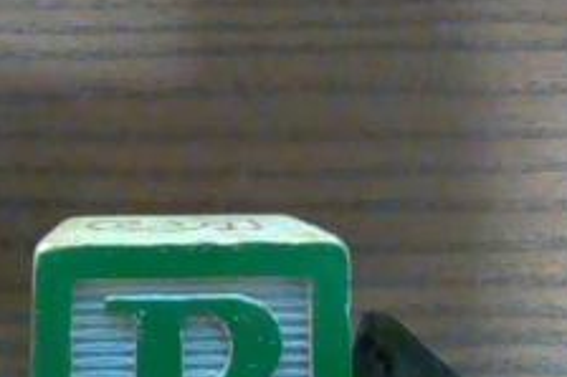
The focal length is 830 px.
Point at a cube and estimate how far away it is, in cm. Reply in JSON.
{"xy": [193, 370], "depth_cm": 7.7}
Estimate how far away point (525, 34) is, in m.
0.111
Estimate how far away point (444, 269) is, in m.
0.107
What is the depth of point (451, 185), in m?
0.108
